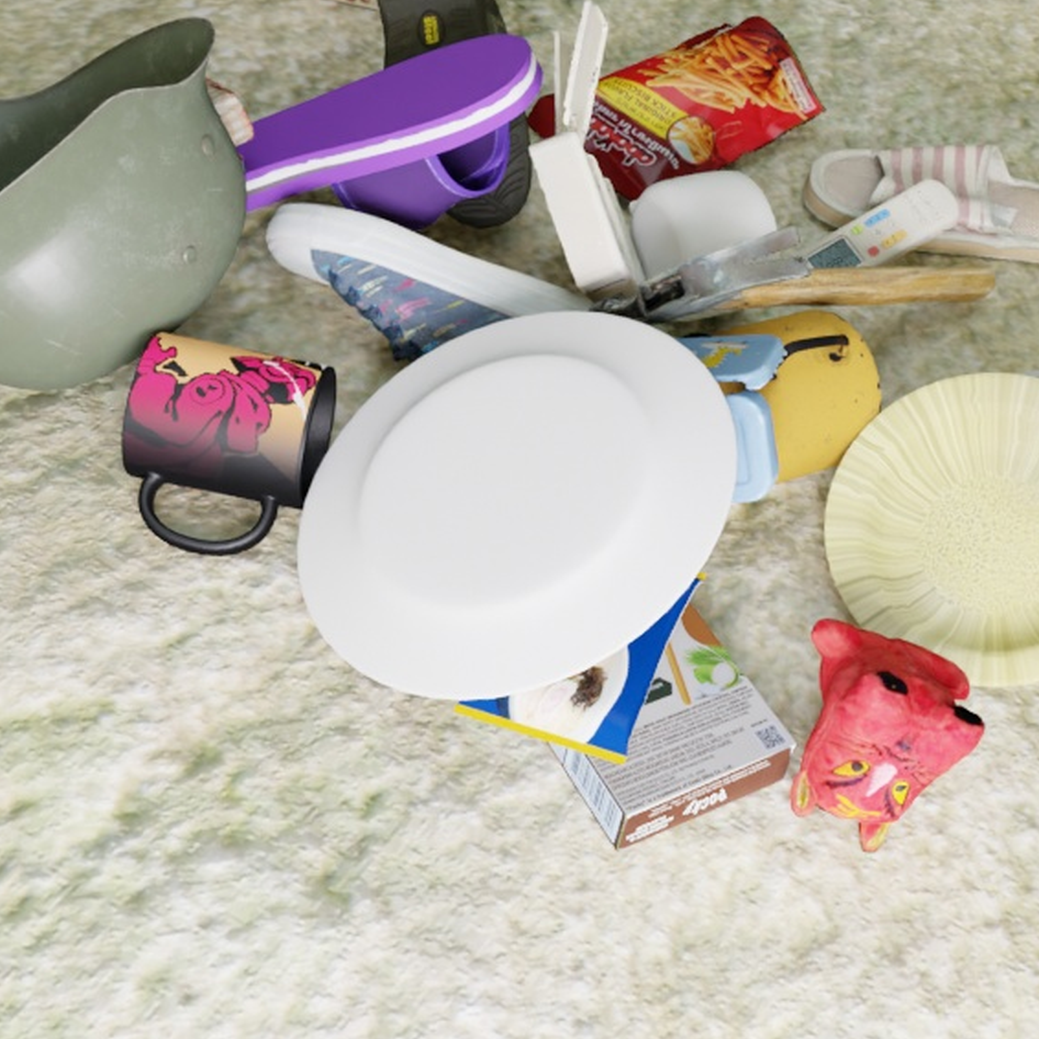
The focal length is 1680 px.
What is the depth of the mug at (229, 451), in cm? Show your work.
Edges: (225, 344), (225, 555)
Real span parallel to the image plane ≈ 11.7 cm
Span in the image = 555 - 344 = 211 px
Distance = focal length · real span / span in the image = 1680 · 11.7 / 211 = 93.2 cm
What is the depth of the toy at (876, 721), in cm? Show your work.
Edges: (874, 632), (874, 851)
Real span parallel to the image plane ≈ 11.2 cm
Span in the image = 851 - 632 = 219 px
Distance = focal length · real span / span in the image = 1680 · 11.2 / 219 = 85.9 cm
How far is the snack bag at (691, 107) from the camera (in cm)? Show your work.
Edges: (588, 151), (799, 61)
Real span parallel to the image plane ≈ 17.4 cm
Span in the image = √((799 - 588)² + (151 - 61)²) = 229 px
Distance = focal length · real span / span in the image = 1680 · 17.4 / 229 = 127.7 cm
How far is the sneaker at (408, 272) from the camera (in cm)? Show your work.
Edges: (280, 206), (559, 311)
Real span parallel to the image plane ≈ 18.6 cm
Span in the image = √((559 - 280)² + (311 - 206)²) = 298 px
Distance = focal length · real span / span in the image = 1680 · 18.6 / 298 = 104.9 cm
